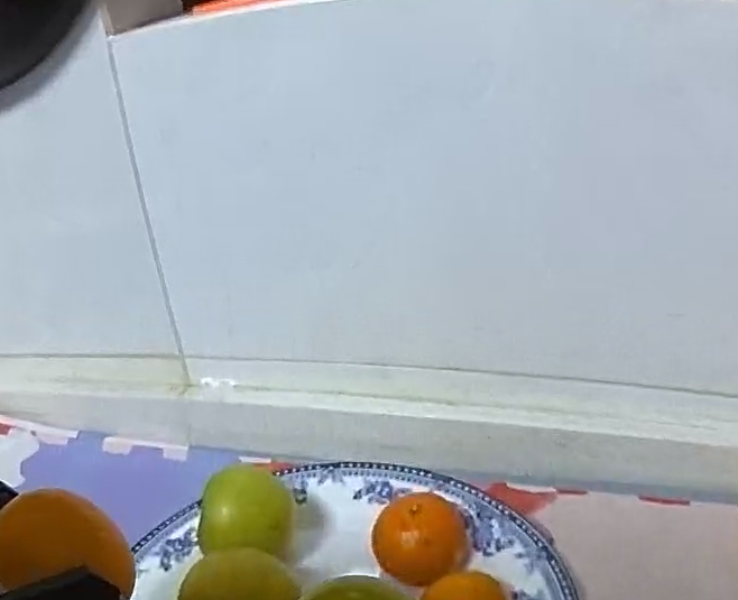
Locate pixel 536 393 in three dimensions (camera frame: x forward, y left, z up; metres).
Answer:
(0.333, -0.083, -0.044)

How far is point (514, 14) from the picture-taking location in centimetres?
26.3

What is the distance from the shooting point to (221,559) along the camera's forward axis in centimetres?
25.3

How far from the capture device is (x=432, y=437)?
0.35m

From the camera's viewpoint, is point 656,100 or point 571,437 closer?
point 656,100

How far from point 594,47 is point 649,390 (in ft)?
0.53

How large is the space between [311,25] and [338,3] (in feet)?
0.05

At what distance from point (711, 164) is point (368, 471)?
0.23 meters

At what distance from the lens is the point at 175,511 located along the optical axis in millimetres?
347

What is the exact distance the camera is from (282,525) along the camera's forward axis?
0.29 metres

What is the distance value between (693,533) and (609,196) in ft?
0.53

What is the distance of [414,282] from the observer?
32.9cm

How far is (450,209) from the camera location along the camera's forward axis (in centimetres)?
30.8

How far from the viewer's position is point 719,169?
263 millimetres

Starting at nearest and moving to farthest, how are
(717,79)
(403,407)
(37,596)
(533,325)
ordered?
(37,596) < (717,79) < (533,325) < (403,407)

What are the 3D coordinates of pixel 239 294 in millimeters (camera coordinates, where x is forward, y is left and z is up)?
(361, 68, 4)

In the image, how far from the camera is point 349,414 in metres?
0.35

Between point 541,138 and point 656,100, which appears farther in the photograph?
point 541,138

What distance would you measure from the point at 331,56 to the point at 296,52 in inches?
0.62

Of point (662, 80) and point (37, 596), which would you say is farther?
point (662, 80)

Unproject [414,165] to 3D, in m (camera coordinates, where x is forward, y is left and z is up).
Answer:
(0.304, -0.020, 0.061)

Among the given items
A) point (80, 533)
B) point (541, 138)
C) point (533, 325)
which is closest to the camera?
point (80, 533)

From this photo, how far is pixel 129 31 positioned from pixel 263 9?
7.4 cm
